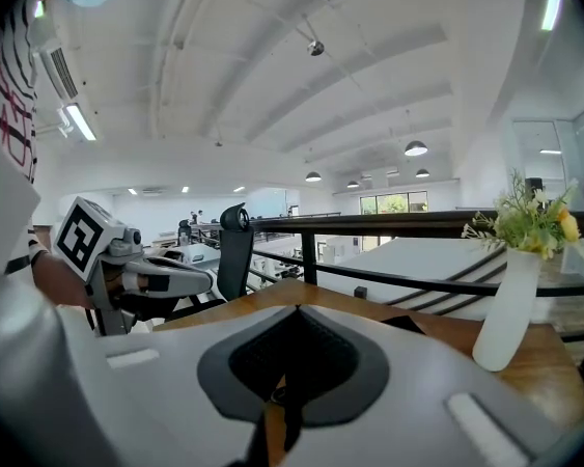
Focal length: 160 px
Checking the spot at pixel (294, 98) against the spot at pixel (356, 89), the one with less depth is the spot at pixel (356, 89).
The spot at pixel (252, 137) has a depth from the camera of 428 centimetres.
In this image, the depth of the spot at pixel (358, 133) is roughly 395 centimetres.
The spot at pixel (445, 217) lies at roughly 35 centimetres from the camera.
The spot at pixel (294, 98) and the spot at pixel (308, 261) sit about 400 centimetres from each other.
